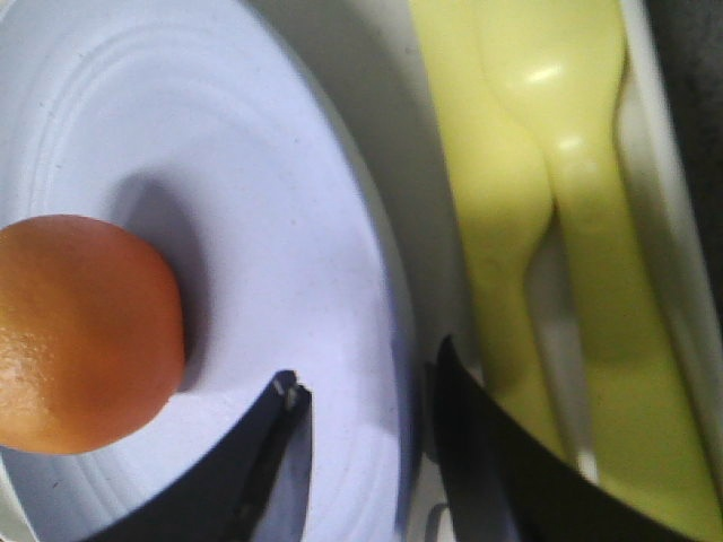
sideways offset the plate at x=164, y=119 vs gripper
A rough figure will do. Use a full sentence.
The lateral offset of the plate at x=164, y=119 from the gripper fingertips is 7 cm left.

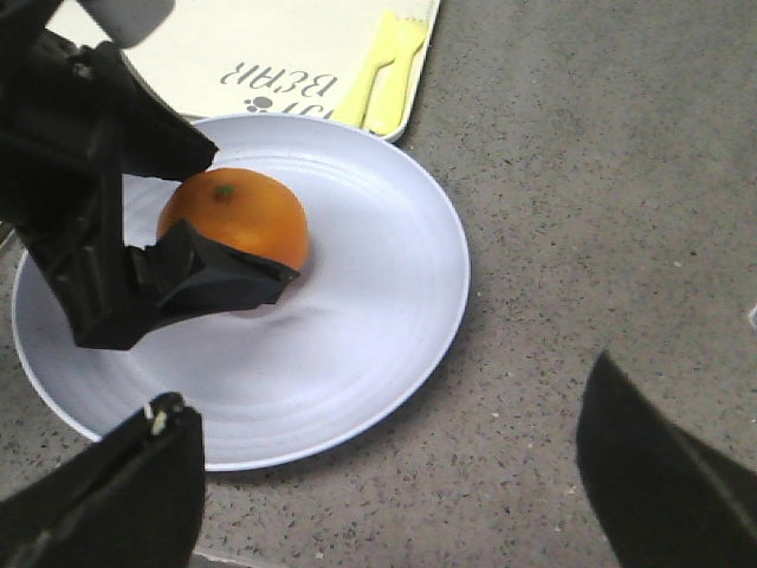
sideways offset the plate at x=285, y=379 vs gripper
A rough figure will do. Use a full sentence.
The lateral offset of the plate at x=285, y=379 from the gripper fingertips is 5 cm left.

